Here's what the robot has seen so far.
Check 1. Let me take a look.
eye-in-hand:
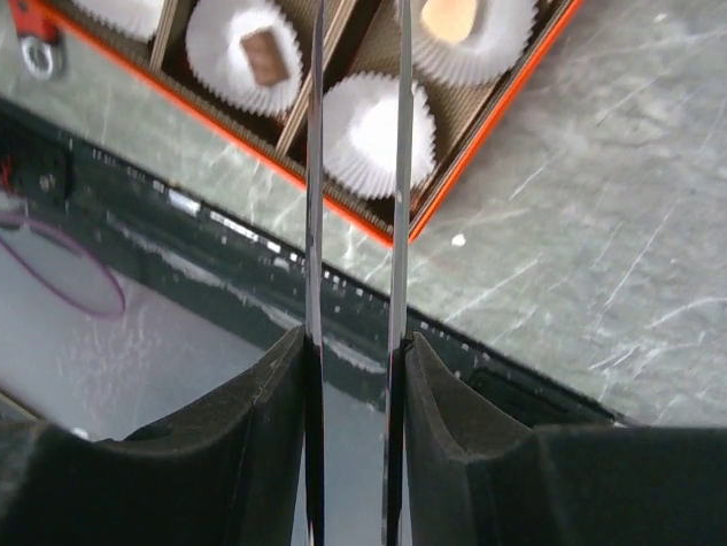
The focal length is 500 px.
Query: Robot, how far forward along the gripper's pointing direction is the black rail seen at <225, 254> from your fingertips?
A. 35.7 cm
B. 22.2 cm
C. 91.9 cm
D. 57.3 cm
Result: B
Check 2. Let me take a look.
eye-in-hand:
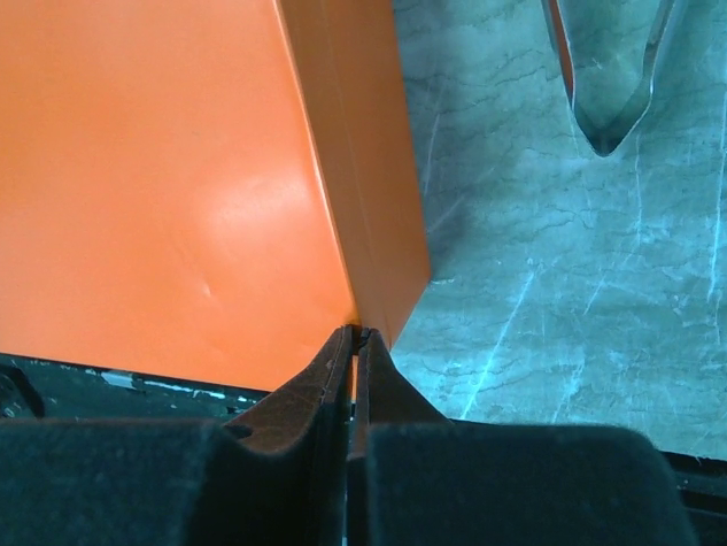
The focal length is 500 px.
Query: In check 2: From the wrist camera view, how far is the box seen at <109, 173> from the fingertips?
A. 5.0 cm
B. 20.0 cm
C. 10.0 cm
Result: C
